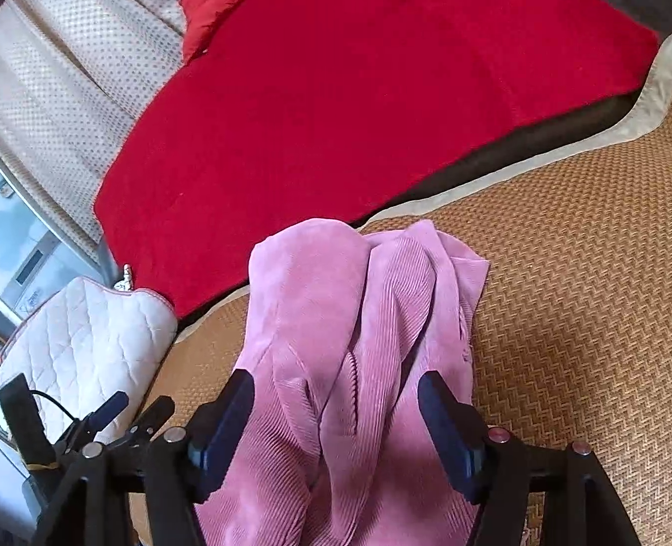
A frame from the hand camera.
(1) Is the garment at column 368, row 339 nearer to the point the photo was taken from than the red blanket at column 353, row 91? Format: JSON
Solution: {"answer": true}
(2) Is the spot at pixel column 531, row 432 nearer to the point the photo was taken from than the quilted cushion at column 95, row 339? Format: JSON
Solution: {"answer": true}
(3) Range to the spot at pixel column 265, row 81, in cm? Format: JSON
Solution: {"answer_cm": 46.2}
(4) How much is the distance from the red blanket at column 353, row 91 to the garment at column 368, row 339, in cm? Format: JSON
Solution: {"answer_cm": 40.3}
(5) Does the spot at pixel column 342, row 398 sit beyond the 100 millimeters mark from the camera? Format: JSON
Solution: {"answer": true}
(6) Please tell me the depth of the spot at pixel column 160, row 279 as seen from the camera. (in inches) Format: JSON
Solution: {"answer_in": 27.6}
